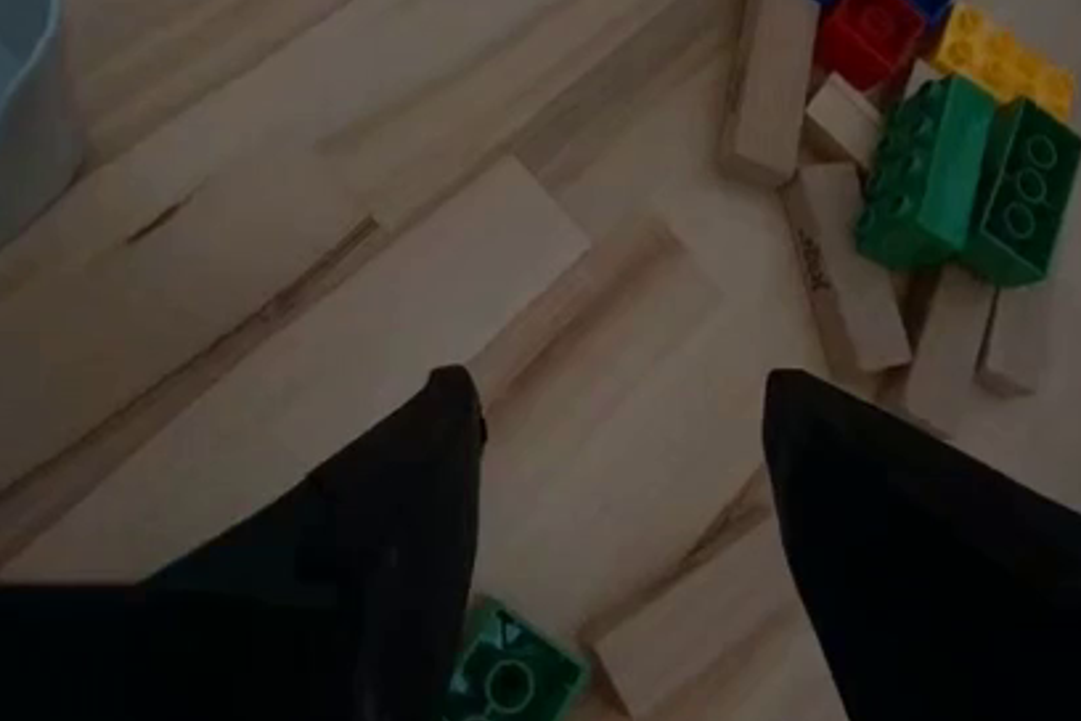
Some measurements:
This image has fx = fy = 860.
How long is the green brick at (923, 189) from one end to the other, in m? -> 0.069 m
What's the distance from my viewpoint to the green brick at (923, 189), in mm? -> 281 mm
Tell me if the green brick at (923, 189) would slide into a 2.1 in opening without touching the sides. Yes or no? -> Yes
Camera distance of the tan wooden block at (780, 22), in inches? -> 12.6 in
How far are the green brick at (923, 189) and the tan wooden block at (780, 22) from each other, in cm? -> 8.5 cm
